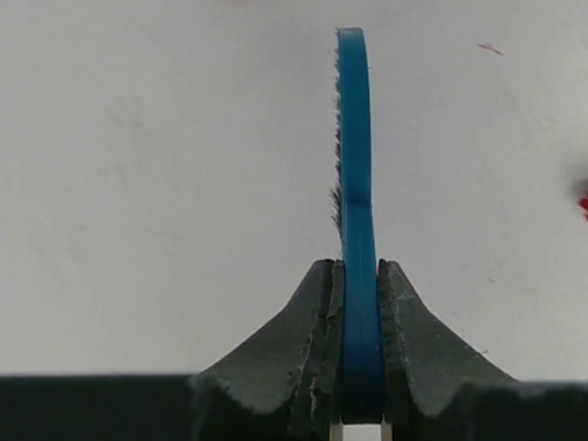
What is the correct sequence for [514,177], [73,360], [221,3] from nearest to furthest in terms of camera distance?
[514,177] → [221,3] → [73,360]

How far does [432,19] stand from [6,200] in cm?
32.3

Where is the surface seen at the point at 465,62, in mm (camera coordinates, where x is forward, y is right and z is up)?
(287, 89, 81)

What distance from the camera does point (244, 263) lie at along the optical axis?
0.382 metres

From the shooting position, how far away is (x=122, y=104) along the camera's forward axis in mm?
376

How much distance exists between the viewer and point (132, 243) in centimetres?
41.1

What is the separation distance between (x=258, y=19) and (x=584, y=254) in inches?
8.62

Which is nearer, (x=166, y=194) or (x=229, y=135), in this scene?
(x=229, y=135)

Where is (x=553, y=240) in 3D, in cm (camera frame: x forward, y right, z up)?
(30.0, 14.1, -1.1)

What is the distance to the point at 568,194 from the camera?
289mm

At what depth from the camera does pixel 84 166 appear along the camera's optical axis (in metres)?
0.404

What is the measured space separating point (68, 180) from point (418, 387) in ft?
1.261

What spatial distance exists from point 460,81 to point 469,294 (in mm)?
122

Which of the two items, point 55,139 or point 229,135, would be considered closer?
point 229,135

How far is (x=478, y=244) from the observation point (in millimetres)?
318

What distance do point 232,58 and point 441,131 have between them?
12.6 cm

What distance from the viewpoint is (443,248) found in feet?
1.072

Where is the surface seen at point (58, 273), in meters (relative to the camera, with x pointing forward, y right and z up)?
(0.446, -0.165, -0.037)

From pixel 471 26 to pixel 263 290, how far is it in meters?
0.206

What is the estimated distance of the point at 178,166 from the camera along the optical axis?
0.376m

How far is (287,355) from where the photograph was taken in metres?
0.087

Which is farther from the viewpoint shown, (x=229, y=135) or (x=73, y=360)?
(x=73, y=360)

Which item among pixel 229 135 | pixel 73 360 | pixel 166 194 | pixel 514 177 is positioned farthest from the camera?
pixel 73 360
